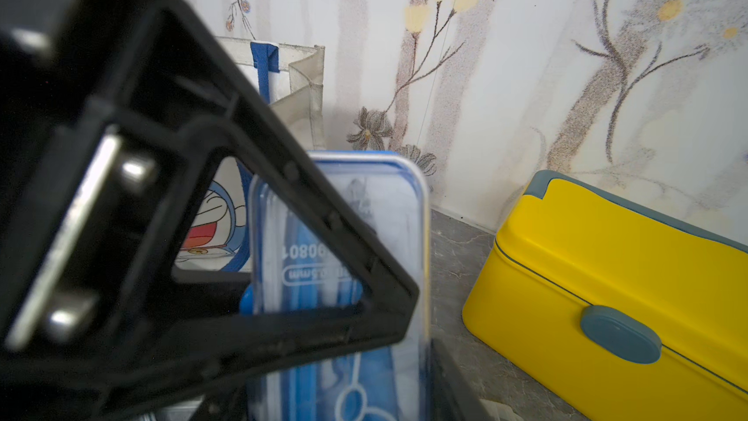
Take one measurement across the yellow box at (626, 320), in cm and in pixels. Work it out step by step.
Actual size ~ 19.7 cm
Edges: (589, 418), (667, 216)
Size in the image = sqrt((667 - 589)**2 + (418 - 216)**2) = 217 px
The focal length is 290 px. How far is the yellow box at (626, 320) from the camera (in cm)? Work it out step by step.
Distance = focal length * actual size / size in the image = 290 * 19.7 / 217 = 26.3 cm
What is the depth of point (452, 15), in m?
0.424
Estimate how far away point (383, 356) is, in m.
0.075
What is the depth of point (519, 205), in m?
0.302
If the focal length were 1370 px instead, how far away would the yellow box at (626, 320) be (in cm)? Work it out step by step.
Distance = focal length * actual size / size in the image = 1370 * 19.7 / 217 = 124.4 cm
